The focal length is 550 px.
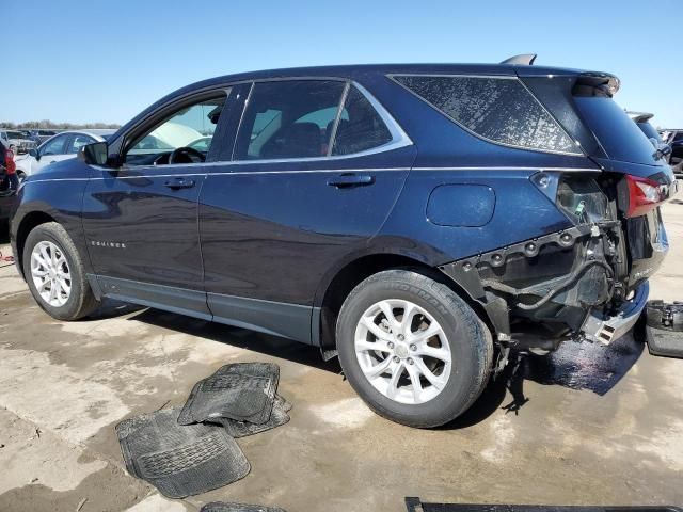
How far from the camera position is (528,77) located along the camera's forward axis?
271cm

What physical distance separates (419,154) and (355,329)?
100 cm

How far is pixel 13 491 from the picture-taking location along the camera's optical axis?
247 cm

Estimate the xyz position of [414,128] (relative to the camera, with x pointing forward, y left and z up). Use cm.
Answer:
(287, -38, 67)

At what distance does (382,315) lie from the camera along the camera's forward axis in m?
3.03

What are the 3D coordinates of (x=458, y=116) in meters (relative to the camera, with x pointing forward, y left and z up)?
(2.79, -0.59, 0.71)

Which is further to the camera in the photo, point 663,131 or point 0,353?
point 663,131

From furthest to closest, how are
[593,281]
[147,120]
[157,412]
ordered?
[147,120]
[157,412]
[593,281]

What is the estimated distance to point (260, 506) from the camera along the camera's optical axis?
234 cm

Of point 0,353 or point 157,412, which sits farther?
point 0,353

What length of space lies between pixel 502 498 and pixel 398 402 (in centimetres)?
73

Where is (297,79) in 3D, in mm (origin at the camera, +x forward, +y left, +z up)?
(3363, 271, 1081)

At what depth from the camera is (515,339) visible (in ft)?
9.11

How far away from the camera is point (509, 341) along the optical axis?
8.98ft

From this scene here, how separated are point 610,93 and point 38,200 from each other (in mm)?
4247

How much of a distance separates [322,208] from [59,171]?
8.65ft

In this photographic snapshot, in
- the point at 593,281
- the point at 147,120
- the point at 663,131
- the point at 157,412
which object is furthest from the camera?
the point at 663,131

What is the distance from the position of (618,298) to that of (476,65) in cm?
142

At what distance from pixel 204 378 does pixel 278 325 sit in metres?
0.67

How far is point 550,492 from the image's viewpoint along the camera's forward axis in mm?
2443

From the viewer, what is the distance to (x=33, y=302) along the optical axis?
5344 mm

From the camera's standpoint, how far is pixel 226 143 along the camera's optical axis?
3.50 meters

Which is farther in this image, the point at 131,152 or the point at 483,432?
the point at 131,152
